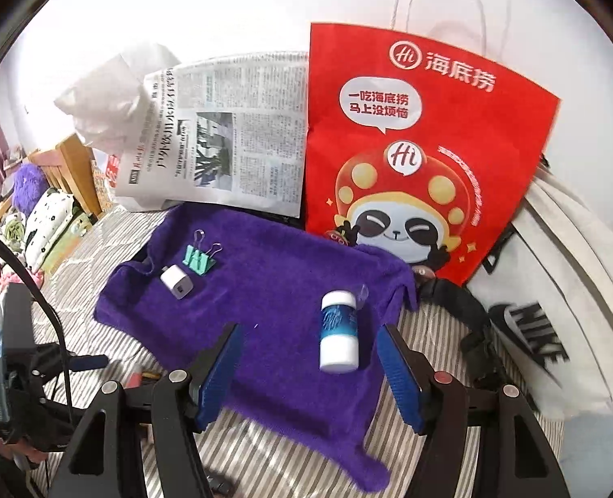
1. So how far away from us is pixel (x=259, y=290) in this picture (centimeters)?
28.4
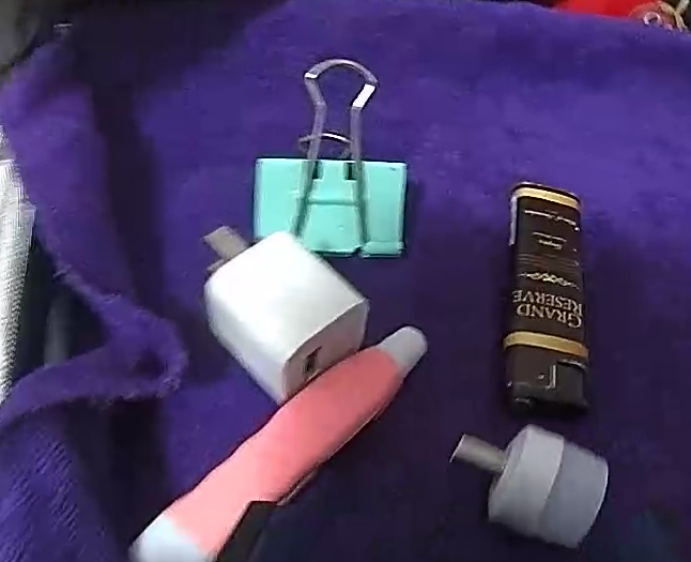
2. So how far away from us is pixel (x=533, y=90) in this picture (centimeters)?
23.8
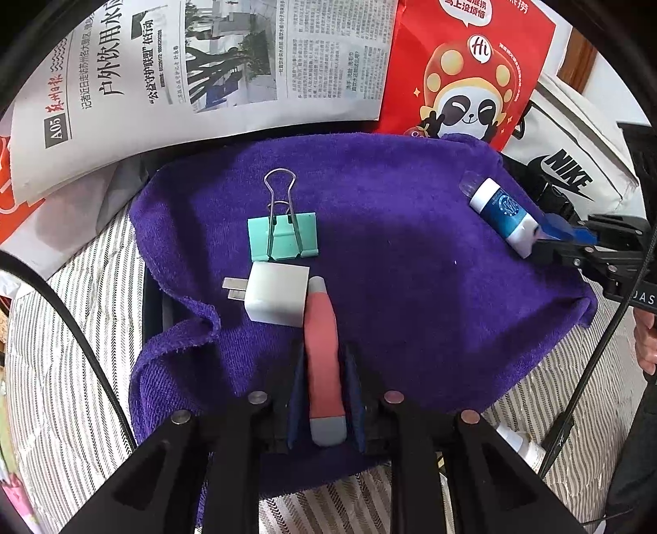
3. So how far away from us is pixel (x=372, y=116) in this picture (centimeters)?
18.0
